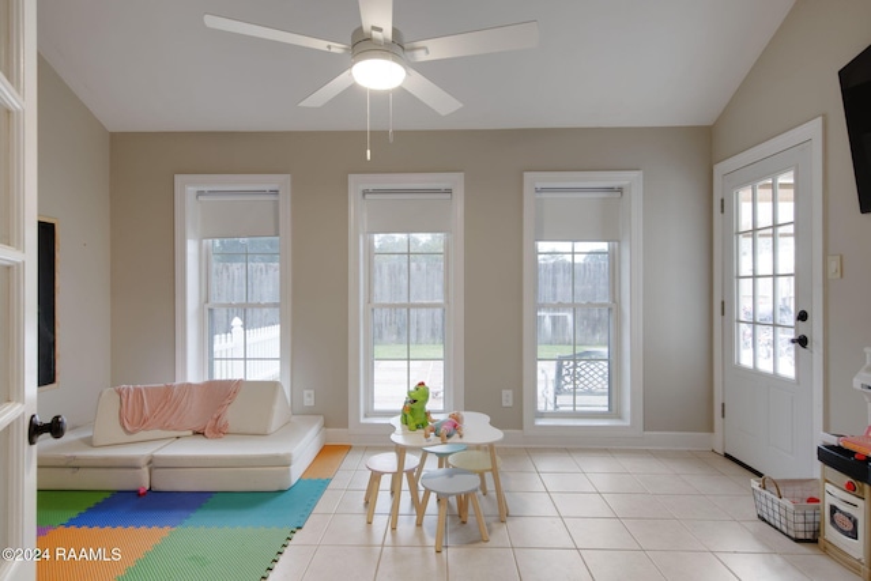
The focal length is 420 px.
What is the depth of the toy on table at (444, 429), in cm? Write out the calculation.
Edges: (424, 429), (462, 429)
True span ≈ 20.4 cm
Span in the image = 462 − 424 = 38 px
Depth = focal length × true span ÷ span in the image = 420 × 20.4 ÷ 38 = 225.5 cm
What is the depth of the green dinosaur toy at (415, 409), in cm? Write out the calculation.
Edges: (420, 381), (418, 430)
True span ≈ 26.9 cm
Span in the image = √((420 − 418)² + (430 − 381)²) = 49 px
Depth = focal length × true span ÷ span in the image = 420 × 26.9 ÷ 49 = 230.6 cm
